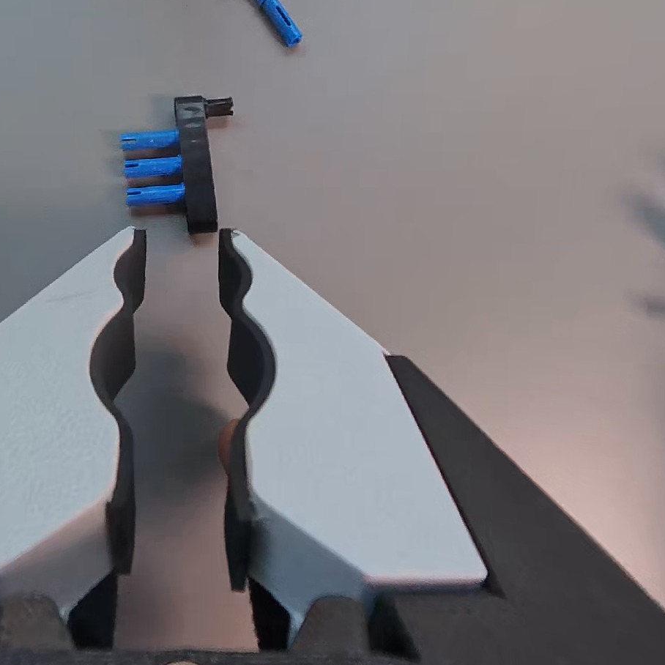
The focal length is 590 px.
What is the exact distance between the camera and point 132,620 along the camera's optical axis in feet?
0.478

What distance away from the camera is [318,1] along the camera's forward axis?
0.176 m

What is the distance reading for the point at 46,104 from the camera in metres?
0.148

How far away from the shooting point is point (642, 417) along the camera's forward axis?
0.193 meters

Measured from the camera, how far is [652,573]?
189 millimetres

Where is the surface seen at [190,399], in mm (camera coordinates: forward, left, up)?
(155, 40, -18)

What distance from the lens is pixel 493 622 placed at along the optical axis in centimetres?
6.7

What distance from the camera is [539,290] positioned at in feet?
0.616

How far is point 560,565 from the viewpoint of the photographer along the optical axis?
0.074 meters

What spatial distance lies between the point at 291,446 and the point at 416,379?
0.082ft

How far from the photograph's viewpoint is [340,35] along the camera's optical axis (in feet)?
0.581

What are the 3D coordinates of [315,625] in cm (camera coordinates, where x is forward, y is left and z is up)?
(6.1, 0.3, -2.9)

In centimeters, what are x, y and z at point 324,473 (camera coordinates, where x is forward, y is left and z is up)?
(7.8, 0.2, -1.7)
